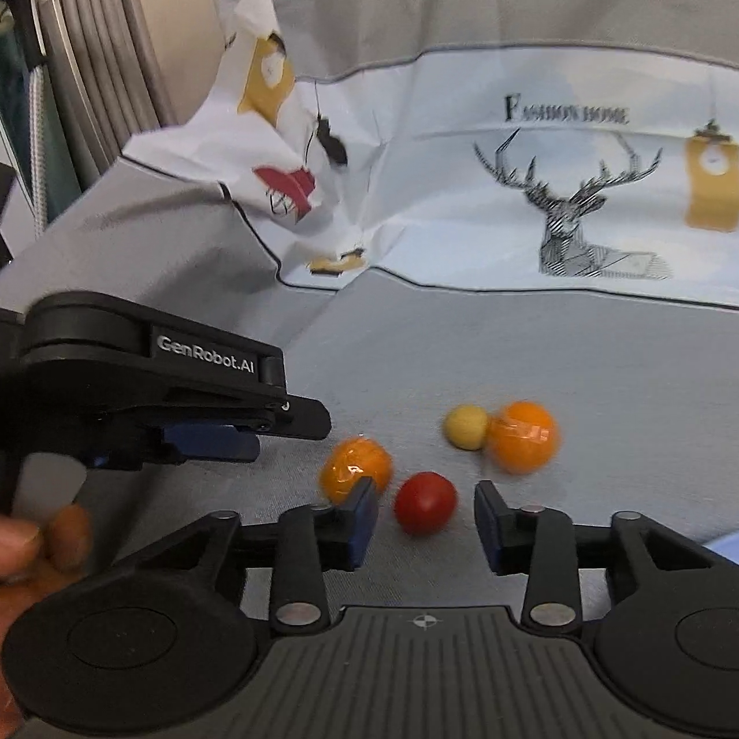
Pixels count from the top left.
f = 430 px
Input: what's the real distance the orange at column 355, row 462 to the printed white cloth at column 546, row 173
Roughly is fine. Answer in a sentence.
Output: The distance of the orange from the printed white cloth is about 13 inches.
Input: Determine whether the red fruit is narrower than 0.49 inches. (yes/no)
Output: no
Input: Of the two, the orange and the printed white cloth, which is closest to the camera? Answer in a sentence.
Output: In the depth comparison of the orange and the printed white cloth, the closer one is the orange.
